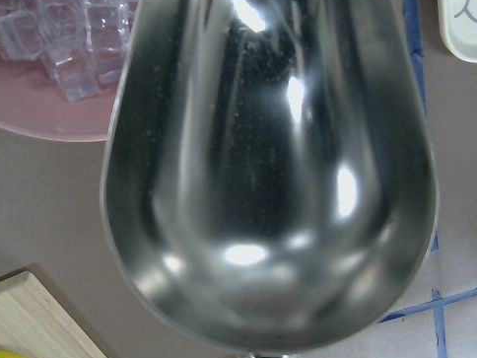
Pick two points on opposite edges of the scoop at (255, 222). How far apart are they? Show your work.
True span ~ 9.5 cm
Endpoints: (106, 222), (433, 222)
Apparent span = 433 - 106 = 327 px
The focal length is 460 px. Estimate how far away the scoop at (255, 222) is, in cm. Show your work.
Distance from the camera = focal length * true span / apparent span = 460 * 9.5 / 327 = 13.4 cm
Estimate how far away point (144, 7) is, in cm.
14.2
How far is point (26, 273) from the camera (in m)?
0.40
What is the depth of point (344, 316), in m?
0.13
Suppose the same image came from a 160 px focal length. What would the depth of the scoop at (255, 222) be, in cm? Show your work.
Distance from the camera = focal length * true span / apparent span = 160 * 9.5 / 327 = 4.6 cm
